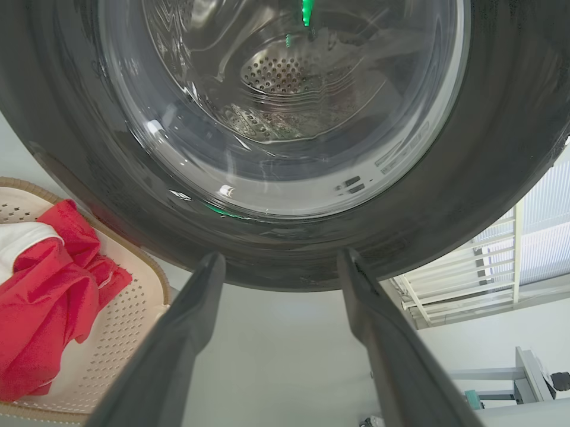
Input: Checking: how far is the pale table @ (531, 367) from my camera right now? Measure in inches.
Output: 41.1
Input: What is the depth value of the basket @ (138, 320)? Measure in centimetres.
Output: 43.5
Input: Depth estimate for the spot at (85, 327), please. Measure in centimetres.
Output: 31.8
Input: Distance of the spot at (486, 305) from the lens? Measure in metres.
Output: 2.051
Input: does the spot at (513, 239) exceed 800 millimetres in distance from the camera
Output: Yes
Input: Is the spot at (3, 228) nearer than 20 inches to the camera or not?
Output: Yes
